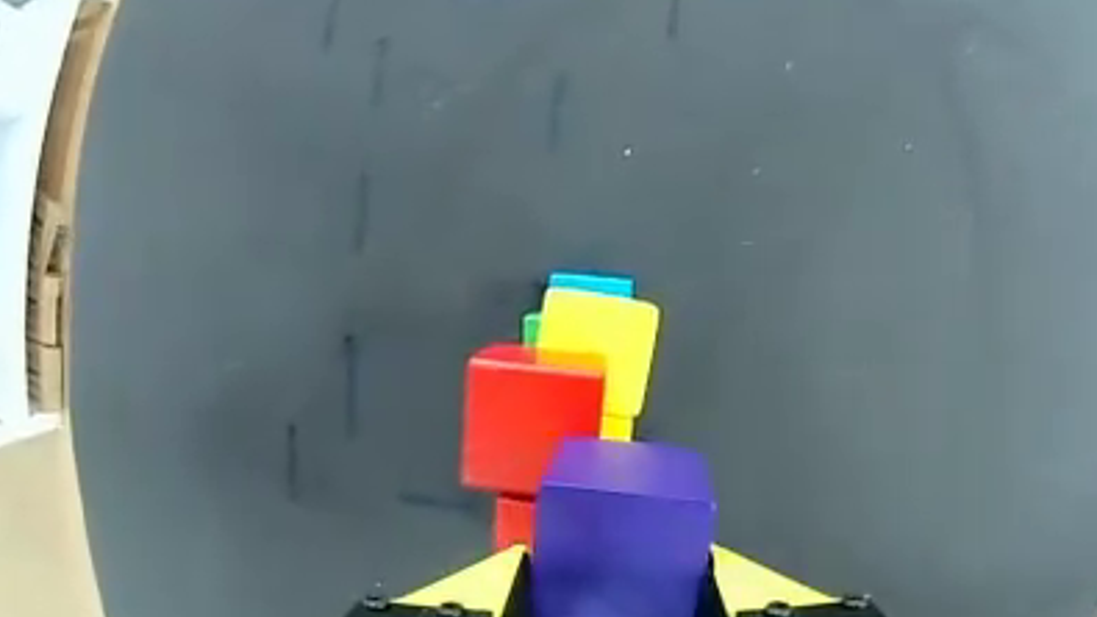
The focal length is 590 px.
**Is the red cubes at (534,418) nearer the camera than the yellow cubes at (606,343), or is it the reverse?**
red cubes

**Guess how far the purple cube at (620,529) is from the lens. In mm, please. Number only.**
96

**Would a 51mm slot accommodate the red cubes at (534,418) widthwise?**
yes

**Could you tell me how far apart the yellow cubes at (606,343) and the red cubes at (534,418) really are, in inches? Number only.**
1.5

